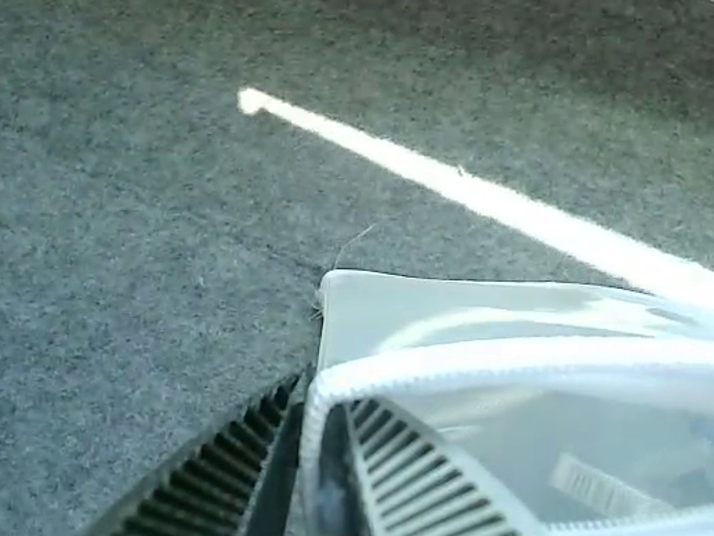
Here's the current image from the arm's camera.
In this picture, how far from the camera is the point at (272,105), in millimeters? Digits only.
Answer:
372
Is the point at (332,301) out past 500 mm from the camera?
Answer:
nope
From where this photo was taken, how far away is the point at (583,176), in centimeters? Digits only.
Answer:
34.9
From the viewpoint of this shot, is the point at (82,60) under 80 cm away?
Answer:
yep
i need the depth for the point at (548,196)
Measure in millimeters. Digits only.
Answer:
342
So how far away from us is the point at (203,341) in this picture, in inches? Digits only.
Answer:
11.8
